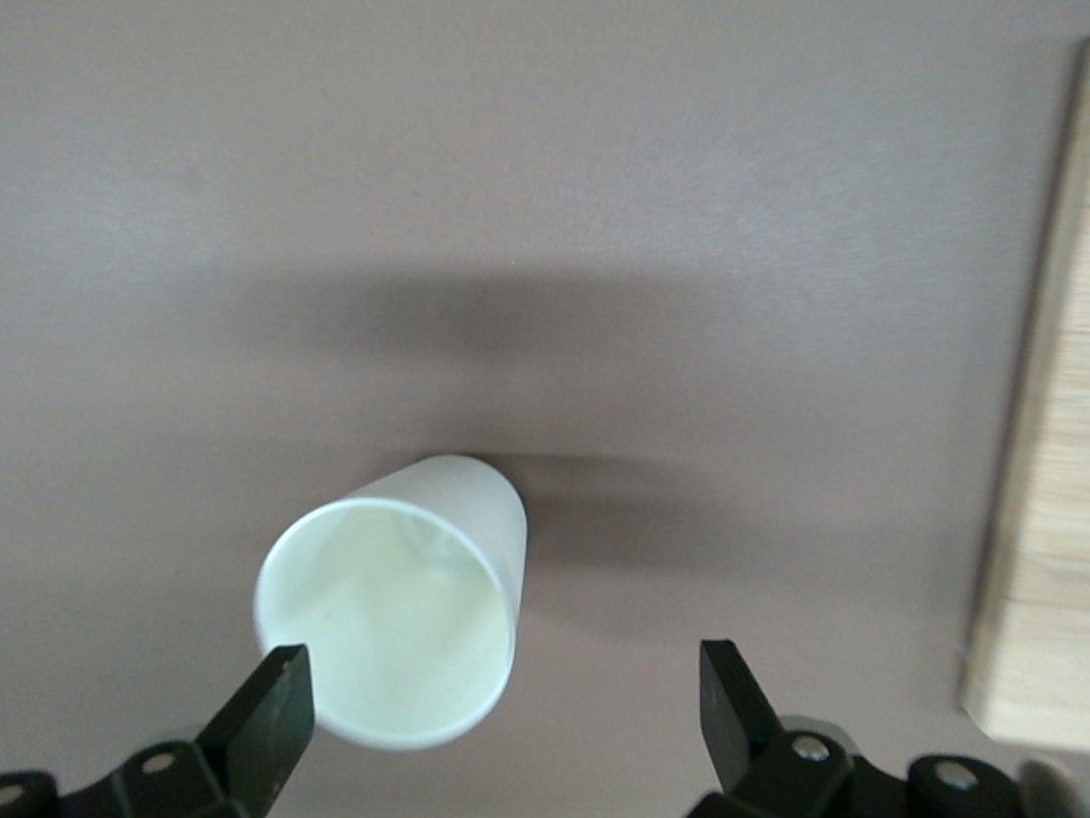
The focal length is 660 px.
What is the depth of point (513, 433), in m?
0.250
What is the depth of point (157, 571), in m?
0.284
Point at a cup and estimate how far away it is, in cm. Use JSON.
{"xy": [421, 634], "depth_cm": 21.6}
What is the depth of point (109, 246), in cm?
25.6
